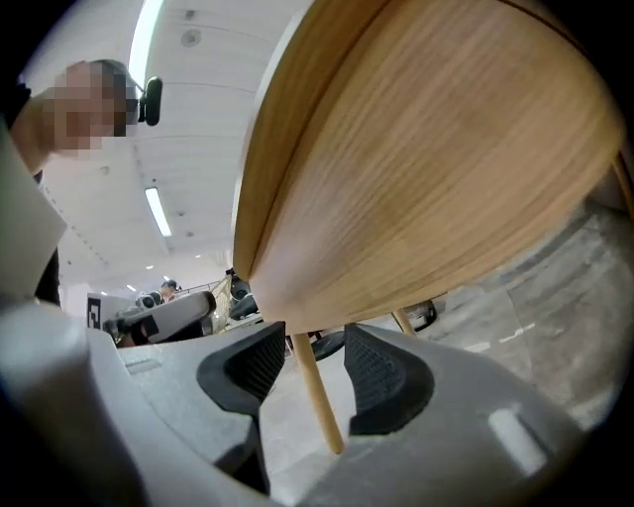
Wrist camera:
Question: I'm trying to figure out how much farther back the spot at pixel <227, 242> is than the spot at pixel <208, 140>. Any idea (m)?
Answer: Close to 2.25 m.

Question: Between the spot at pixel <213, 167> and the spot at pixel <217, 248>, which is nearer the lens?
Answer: Pretty sure it's the spot at pixel <213, 167>.

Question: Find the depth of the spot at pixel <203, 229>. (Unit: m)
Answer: It's roughly 2.90 m from the lens.

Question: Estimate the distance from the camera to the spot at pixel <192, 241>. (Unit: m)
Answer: 3.00 m.

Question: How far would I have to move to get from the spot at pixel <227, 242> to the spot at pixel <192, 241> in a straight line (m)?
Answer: Just about 0.94 m.

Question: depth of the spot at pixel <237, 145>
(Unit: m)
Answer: I'd estimate 1.85 m.

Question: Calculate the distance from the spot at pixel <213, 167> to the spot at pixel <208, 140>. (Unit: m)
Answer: 0.48 m or so.

